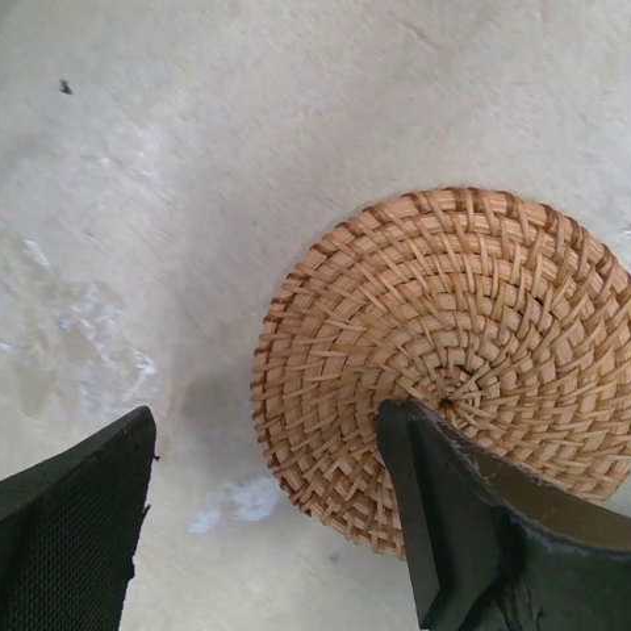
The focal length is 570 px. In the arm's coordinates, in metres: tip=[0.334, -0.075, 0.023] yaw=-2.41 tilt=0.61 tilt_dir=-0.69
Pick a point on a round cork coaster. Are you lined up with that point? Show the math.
Round cork coaster: pixel (458, 305)
Going straight down, the gripper lands at: (284, 404)
Gap right in the picture ≈ 0.045 m
Gap up in the picture ≈ 0.029 m
Picture right, in the arm's axes = (cos(yaw), sin(yaw)) = (cos(-2.41), sin(-2.41)) = (-0.744, -0.668)
Picture up, in the arm's axes = (-sin(yaw), cos(yaw)) = (0.668, -0.744)
Move = gap right · picture right + gap up · picture up = 0.045 · (-0.744, -0.668) + 0.029 · (0.668, -0.744) = (-0.014, -0.052) m
Target = tip + move = (0.334, -0.075) + (-0.014, -0.052) = (0.320, -0.127) m
Distance to move = √((-0.014)² + (-0.052)²) = 0.054 m
Lined up (within 0.02 m)? 0.054 ≥ 0.02, so no
